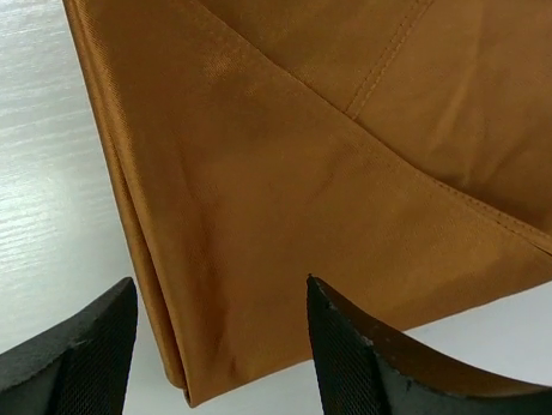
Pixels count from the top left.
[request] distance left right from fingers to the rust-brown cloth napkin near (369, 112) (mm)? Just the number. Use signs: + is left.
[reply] -65
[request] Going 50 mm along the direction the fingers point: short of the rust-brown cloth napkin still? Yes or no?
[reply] Yes.
